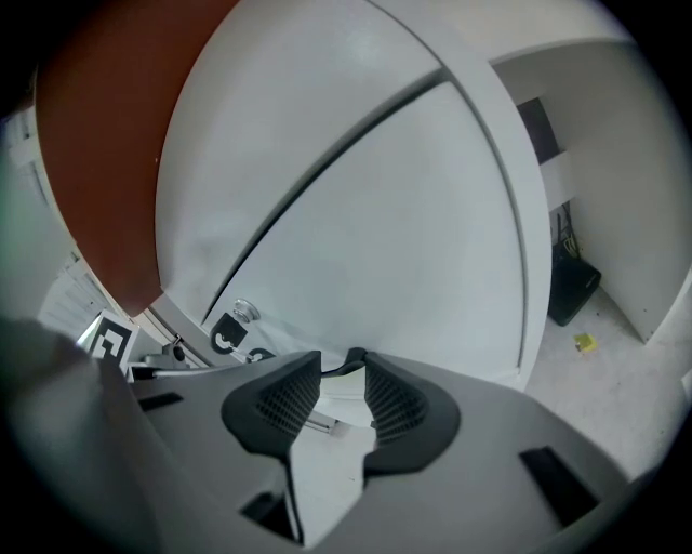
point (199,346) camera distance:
33.7 centimeters
